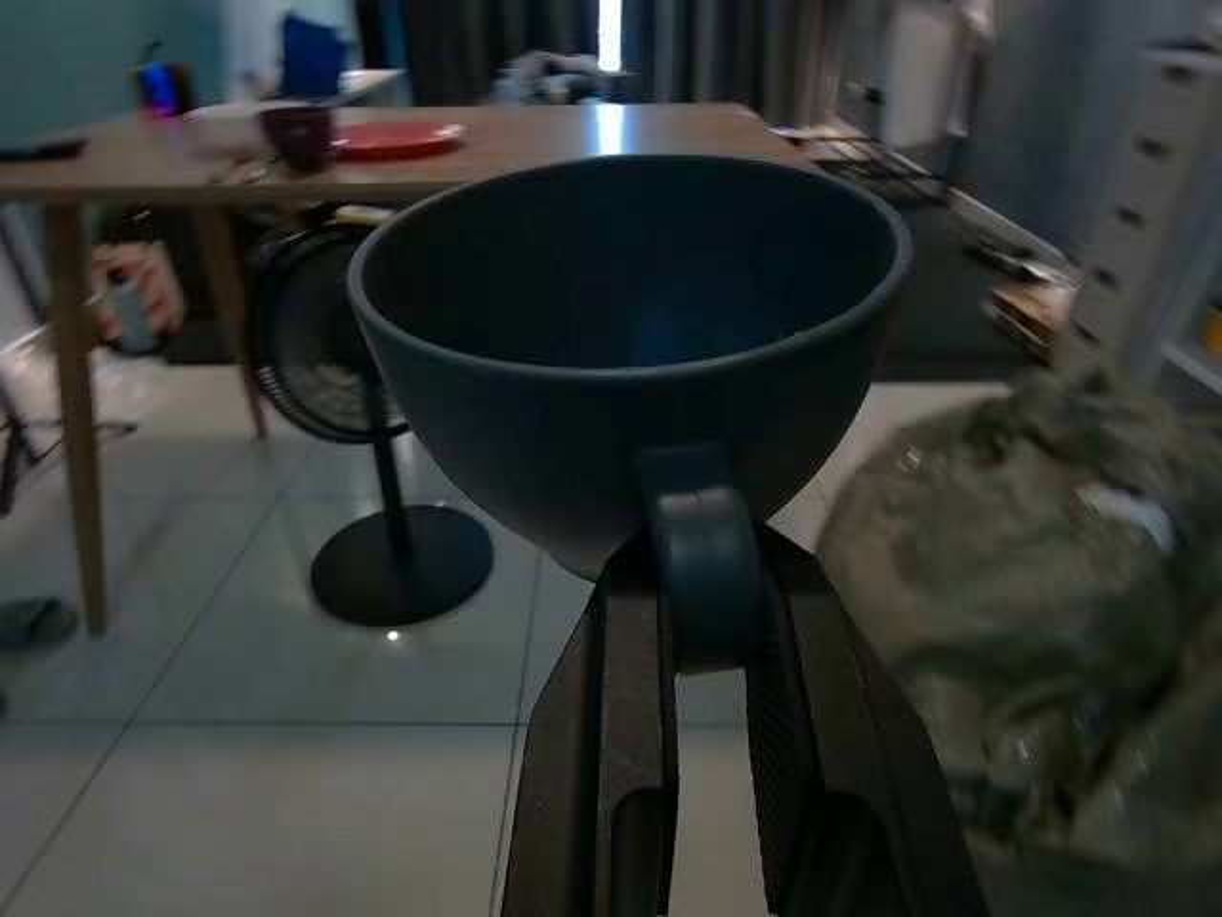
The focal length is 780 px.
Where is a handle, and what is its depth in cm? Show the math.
Pixel: (701, 530)
Edges: (682, 446), (731, 665)
Size in pixels = √((731 − 682)² + (665 − 446)²) = 224 px
Actual size ≈ 2.6 cm
Distance from the camera = focal length × actual size / size in pixels = 780 × 2.6 / 224 = 9.1 cm
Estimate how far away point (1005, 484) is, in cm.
76.0
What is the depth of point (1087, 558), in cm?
63.6
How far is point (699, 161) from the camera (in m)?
0.157
